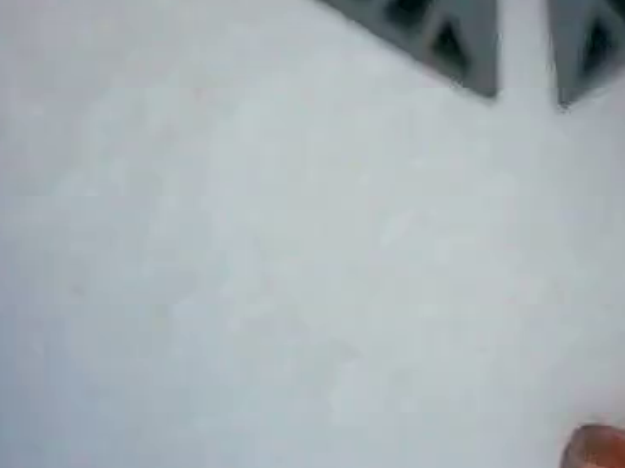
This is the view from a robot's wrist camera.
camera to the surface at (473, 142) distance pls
Its depth is about 20.9 centimeters.

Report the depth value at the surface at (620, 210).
It's roughly 19.6 centimeters from the lens.

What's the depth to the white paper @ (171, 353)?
Around 18.7 centimeters.

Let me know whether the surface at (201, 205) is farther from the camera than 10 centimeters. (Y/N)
Y.

